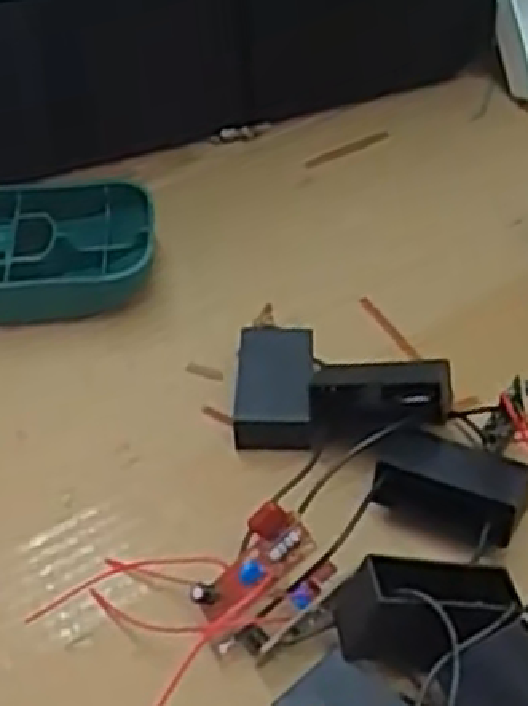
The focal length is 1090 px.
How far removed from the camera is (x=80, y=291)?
0.45 metres

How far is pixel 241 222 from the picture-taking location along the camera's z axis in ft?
1.62

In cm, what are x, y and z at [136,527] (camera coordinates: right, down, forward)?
(-4.5, 6.2, 38.8)

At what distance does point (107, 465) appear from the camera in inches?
15.93

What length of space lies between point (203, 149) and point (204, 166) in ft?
0.05

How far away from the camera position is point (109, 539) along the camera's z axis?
384mm

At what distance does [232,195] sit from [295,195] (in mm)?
30

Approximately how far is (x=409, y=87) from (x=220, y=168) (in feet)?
0.37

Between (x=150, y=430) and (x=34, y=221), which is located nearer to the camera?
(x=150, y=430)

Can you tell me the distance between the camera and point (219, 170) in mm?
527

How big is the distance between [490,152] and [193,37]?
15.4 centimetres

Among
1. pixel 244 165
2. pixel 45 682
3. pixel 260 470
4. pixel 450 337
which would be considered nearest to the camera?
pixel 45 682

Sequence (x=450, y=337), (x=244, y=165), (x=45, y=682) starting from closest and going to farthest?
(x=45, y=682)
(x=450, y=337)
(x=244, y=165)

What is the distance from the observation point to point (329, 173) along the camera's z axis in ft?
1.72

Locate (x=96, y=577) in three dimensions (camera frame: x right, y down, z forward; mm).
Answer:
(-57, 76, 372)

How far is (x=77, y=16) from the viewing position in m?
0.47

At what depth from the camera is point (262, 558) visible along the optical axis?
341 millimetres

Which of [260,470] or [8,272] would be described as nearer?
[260,470]

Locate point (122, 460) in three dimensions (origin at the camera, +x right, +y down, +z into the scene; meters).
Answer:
(-0.053, 0.040, 0.406)

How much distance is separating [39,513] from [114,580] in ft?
0.14

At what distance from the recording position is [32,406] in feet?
1.40

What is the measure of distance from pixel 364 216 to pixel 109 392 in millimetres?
151
